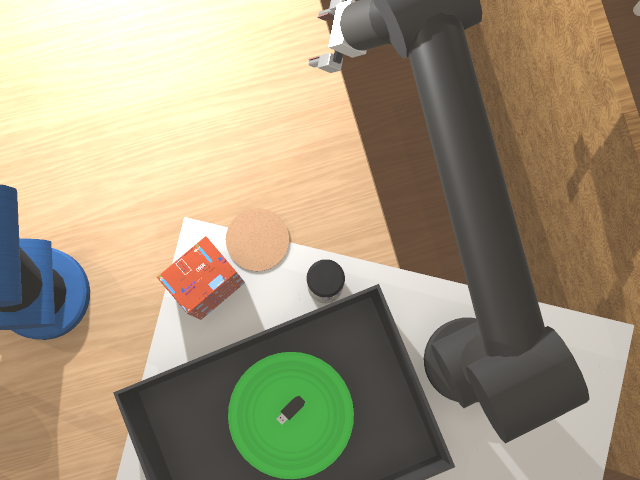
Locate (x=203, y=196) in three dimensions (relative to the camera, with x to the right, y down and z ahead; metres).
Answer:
(-0.176, -0.066, 1.622)

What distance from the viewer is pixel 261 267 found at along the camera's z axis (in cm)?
160.3

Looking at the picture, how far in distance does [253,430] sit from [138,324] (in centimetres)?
23.3

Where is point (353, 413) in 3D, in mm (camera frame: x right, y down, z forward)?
(49, 251, 1556)

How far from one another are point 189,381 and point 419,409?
1.114 feet

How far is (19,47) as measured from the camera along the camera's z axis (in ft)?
5.412

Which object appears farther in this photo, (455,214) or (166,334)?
(166,334)

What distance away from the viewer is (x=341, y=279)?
1.470m

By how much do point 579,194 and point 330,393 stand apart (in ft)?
1.868

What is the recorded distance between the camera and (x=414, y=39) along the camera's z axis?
1282mm

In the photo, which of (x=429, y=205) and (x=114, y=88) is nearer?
(x=114, y=88)

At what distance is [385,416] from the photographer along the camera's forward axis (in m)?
1.577

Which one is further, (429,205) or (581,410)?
(429,205)

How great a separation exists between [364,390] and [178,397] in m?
0.274

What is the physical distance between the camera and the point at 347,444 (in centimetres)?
157.2

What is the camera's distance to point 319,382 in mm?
1574

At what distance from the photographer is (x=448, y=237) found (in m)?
2.487

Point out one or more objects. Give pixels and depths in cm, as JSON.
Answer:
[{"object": "coaster", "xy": [257, 239], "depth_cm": 160.8}, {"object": "plate", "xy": [299, 434], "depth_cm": 157.0}]
